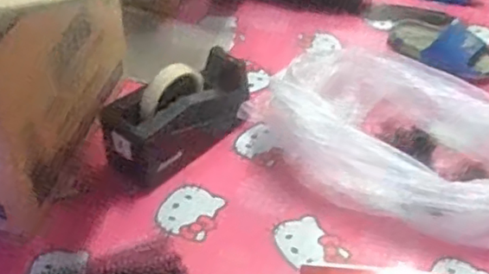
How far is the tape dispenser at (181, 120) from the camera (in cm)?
76.3
